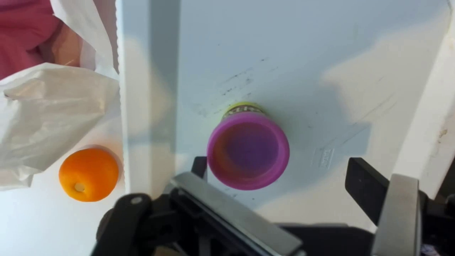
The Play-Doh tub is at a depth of 0.17 meters.
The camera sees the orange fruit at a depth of 0.35 meters.
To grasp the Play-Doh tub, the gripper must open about 0.05 meters.
